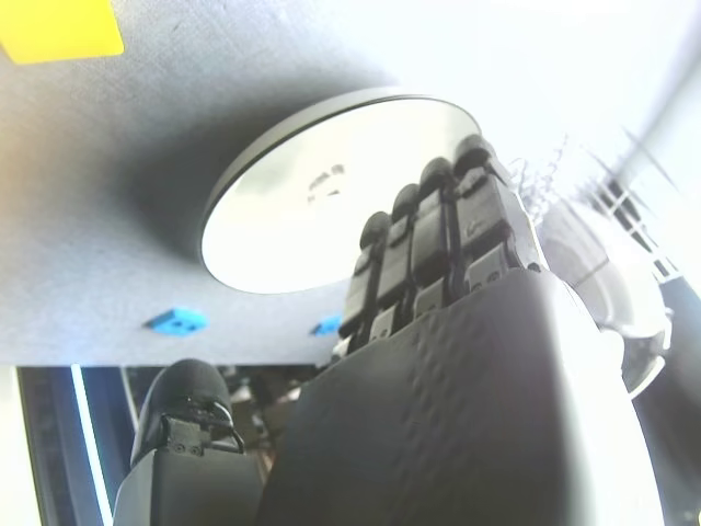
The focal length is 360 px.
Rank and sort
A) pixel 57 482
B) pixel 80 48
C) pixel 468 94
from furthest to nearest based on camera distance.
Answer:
1. pixel 57 482
2. pixel 468 94
3. pixel 80 48

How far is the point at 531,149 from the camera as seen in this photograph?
1.057 ft

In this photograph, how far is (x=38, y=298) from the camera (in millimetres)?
206

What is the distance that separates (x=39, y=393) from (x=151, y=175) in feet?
1.527

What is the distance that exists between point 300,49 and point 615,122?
0.343 m

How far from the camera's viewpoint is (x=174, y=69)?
13.2 centimetres

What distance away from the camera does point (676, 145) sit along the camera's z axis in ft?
1.332

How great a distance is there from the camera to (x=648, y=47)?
10.50 inches

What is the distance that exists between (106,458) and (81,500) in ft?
0.209

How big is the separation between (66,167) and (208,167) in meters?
0.056

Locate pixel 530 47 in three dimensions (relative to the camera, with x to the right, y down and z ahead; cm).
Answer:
(9.2, -13.7, 21.1)

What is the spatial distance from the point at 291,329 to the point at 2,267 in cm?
31.3

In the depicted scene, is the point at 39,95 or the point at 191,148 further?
the point at 191,148

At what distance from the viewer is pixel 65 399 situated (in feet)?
1.548

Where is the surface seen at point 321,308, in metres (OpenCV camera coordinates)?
(-0.067, 0.036, 0.452)

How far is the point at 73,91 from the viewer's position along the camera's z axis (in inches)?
4.85

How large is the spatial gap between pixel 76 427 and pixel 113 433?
0.057 meters

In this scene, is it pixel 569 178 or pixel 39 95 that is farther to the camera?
pixel 569 178

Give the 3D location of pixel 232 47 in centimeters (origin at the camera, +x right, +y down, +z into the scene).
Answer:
(-5.4, -8.8, 13.5)

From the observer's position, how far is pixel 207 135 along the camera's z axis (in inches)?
6.43

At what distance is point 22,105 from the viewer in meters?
0.119

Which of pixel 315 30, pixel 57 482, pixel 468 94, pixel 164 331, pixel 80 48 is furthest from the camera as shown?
pixel 57 482

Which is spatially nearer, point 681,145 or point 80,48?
point 80,48
